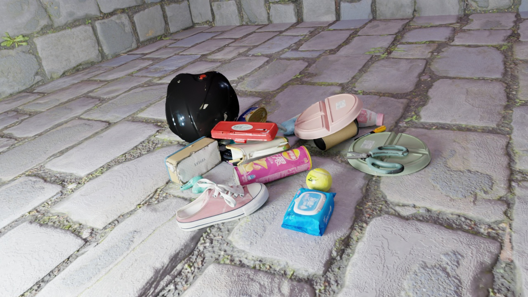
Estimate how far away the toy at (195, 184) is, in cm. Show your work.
Edge pixels: (181, 190), (201, 175)
Physical size across the view ≈ 7.0 cm
Size in the image = √((201 − 181)² + (190 − 175)²) = 25 px
Focal length ≈ 380 px
Depth = focal length × physical size / size in the image = 380 × 7.0 / 25 = 106.4 cm
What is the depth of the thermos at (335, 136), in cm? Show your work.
Edge pixels: (316, 146), (358, 125)
Physical size across the view ≈ 14.6 cm
Size in the image = √((358 − 316)² + (146 − 125)²) = 47 px
Depth = focal length × physical size / size in the image = 380 × 14.6 / 47 = 118.0 cm
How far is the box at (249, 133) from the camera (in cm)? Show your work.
Edge pixels: (210, 131), (276, 133)
Physical size across the view ≈ 20.3 cm
Size in the image = √((276 − 210)² + (133 − 131)²) = 66 px
Depth = focal length × physical size / size in the image = 380 × 20.3 / 66 = 116.9 cm
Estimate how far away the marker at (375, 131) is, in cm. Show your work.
Edge pixels: (355, 138), (386, 128)
Physical size across the view ≈ 10.3 cm
Size in the image = √((386 − 355)² + (138 − 128)²) = 33 px
Depth = focal length × physical size / size in the image = 380 × 10.3 / 33 = 118.6 cm
